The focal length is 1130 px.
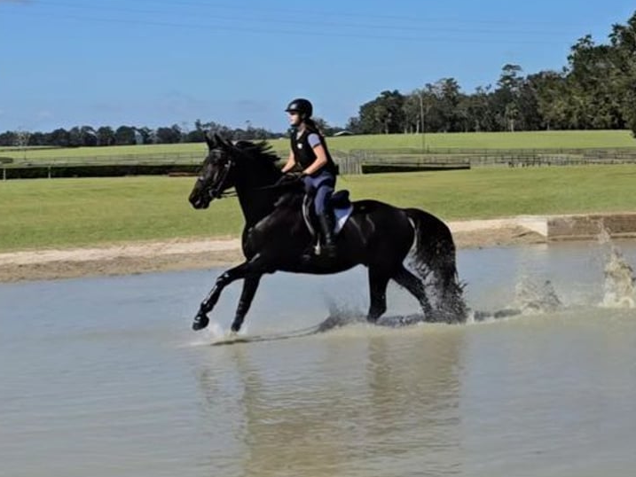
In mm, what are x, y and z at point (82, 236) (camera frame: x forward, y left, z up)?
(25132, 5255, 49)

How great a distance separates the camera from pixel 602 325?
11327mm

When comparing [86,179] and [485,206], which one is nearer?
[485,206]

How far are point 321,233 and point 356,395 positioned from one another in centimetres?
329

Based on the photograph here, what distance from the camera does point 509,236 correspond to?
23.7m

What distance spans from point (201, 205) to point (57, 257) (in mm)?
10230

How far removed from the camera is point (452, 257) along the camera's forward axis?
12.3 meters

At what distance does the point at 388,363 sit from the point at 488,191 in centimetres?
2589

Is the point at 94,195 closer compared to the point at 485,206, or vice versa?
the point at 485,206

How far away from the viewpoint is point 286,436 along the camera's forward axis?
7.17 metres

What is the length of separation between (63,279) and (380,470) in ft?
45.1

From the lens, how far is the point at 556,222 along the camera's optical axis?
23.7 meters

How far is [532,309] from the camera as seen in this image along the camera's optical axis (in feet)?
41.5

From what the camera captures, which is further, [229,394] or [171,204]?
[171,204]

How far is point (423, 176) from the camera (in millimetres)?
47128

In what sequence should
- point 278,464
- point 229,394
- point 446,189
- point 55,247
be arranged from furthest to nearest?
point 446,189
point 55,247
point 229,394
point 278,464

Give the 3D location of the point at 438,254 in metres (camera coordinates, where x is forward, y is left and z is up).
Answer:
(12.14, -1.30, -0.18)

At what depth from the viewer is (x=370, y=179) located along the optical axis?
46.1 metres

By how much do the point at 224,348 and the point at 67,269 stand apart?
31.8 feet

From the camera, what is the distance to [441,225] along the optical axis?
40.0 ft

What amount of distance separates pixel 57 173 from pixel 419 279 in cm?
6000

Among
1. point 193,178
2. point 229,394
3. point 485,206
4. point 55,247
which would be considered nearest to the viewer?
point 229,394

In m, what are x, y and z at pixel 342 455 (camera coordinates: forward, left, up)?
(6.61, -0.15, -1.27)
